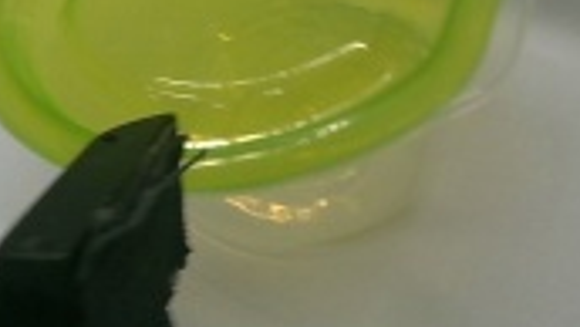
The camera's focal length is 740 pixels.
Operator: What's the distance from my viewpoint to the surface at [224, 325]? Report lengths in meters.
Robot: 0.169 m
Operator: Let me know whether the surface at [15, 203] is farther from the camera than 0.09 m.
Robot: yes
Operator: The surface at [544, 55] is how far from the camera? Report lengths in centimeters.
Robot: 18.0 cm
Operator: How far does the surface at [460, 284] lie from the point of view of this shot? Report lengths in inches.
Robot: 6.2 in
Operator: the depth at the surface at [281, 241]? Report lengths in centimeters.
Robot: 17.5 cm
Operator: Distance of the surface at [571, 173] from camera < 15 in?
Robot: yes
